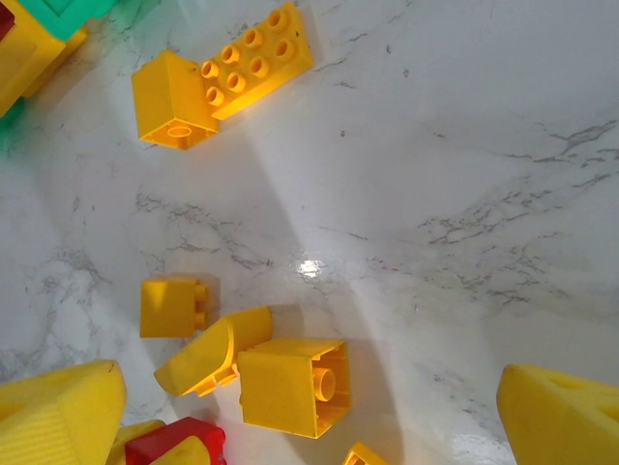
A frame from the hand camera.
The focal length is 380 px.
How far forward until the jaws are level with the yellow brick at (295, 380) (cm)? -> 4.4 centimeters
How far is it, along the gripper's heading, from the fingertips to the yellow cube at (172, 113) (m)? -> 0.131 meters
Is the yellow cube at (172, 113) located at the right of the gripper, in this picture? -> Nope
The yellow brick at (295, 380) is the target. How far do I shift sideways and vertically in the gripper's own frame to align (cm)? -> 0.7 centimeters to the left and 4.4 centimeters down
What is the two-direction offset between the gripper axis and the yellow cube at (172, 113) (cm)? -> 7.2 centimeters to the left and 4.7 centimeters up
